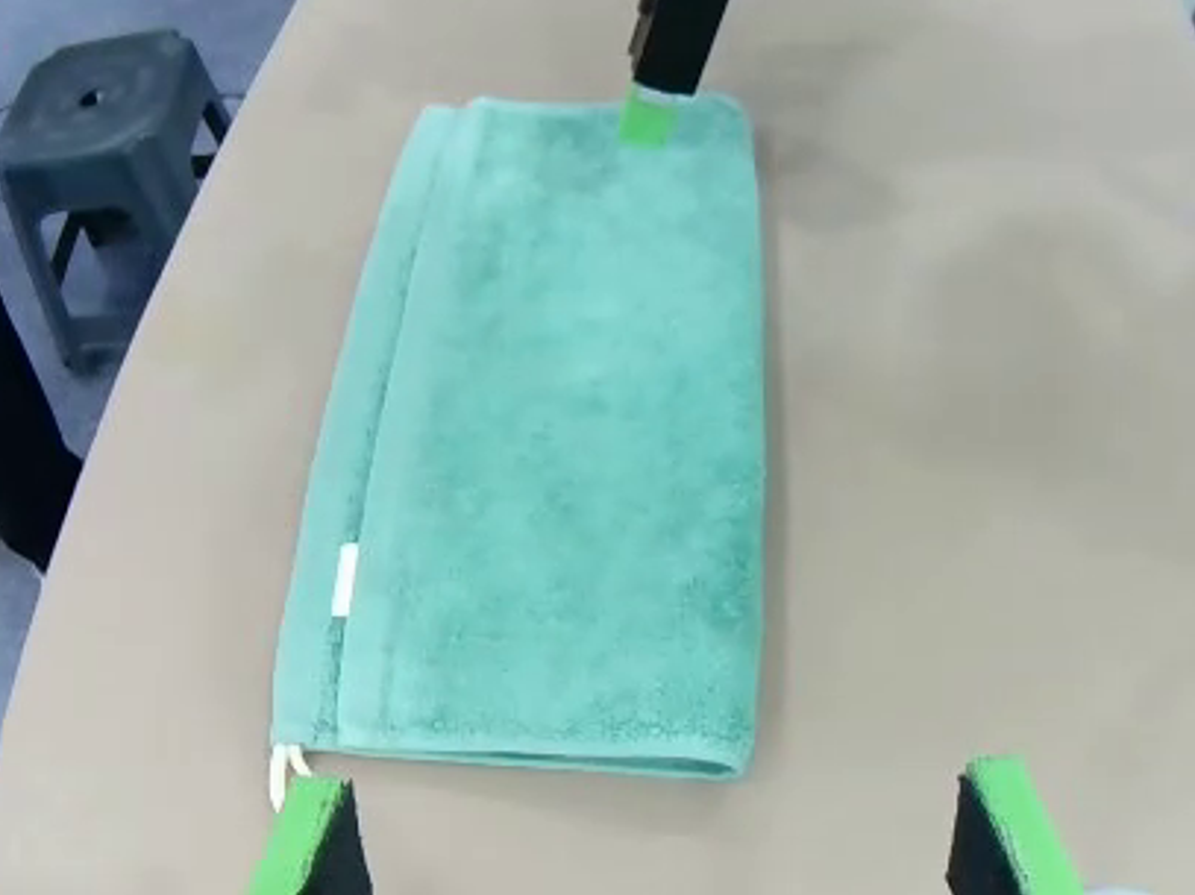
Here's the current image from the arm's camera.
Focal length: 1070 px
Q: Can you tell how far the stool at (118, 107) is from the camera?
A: Looks like 47.3 inches.
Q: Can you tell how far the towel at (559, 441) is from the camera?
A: Looks like 17.4 inches.
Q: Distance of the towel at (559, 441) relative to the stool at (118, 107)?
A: Looks like 44.1 inches.
